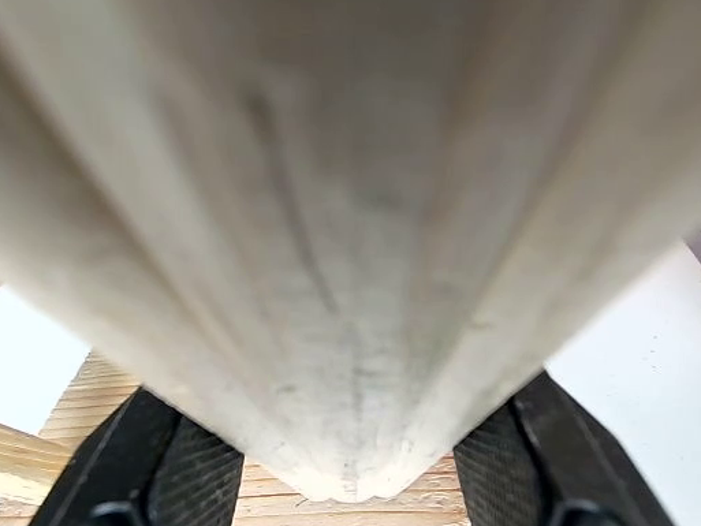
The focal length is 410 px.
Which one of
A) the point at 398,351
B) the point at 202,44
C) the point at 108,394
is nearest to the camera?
the point at 202,44

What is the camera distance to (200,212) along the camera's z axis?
38 millimetres

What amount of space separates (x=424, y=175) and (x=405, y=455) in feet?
0.191

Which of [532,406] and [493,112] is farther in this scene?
[532,406]

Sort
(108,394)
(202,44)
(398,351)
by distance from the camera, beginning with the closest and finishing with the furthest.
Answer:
(202,44)
(398,351)
(108,394)

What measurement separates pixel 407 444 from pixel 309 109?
0.060 meters

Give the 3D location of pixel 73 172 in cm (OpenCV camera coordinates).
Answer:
(-2.4, -0.8, 3.6)

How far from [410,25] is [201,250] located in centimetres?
2.6

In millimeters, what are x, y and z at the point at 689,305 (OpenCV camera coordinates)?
(207, 26, 260)

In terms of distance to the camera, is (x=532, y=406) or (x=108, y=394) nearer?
(x=532, y=406)

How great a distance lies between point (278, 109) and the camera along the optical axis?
33mm

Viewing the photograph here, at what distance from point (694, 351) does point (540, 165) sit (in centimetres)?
27.0

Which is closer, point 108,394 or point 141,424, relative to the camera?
point 141,424

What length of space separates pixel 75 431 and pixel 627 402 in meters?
0.270

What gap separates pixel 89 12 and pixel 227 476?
7.0cm

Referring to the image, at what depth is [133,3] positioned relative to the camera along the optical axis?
30mm

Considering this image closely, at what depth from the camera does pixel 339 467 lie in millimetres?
77

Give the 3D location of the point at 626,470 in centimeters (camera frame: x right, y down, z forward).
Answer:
(3.7, 2.8, 5.5)

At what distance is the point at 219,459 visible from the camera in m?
0.069

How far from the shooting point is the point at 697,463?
0.621ft

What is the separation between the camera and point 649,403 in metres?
0.215

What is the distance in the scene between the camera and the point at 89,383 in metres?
0.193

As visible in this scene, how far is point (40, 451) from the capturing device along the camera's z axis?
15.0cm
